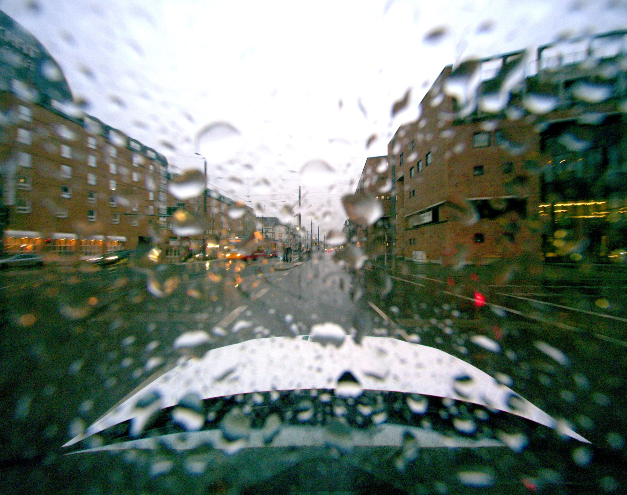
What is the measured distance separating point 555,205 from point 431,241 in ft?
35.0

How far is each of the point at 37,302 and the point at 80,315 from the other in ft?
9.92

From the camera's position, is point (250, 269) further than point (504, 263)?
No

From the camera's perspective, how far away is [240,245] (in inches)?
1201

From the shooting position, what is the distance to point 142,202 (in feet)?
149

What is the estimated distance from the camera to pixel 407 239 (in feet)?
115

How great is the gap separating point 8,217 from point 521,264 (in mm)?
50531

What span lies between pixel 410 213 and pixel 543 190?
14.2 m

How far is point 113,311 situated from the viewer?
5598mm

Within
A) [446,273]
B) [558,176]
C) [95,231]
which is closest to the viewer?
[446,273]

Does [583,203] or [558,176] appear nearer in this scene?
[583,203]

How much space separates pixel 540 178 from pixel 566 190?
2195 mm

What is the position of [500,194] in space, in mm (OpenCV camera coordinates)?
(17446, -4834, 22444)

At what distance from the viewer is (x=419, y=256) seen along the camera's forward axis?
29.7 metres

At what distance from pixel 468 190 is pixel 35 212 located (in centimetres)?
5048

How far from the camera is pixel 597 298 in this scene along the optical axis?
1923 cm

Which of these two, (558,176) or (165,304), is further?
(558,176)

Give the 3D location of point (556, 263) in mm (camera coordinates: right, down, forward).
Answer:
(21521, 1535, 21137)

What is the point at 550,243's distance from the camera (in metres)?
21.4

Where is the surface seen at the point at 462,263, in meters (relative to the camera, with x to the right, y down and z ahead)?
(14.42, 1.71, 23.34)

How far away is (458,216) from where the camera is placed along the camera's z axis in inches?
1347

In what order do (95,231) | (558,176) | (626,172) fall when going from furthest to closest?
(95,231) > (558,176) > (626,172)

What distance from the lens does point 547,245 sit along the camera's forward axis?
70.9 ft
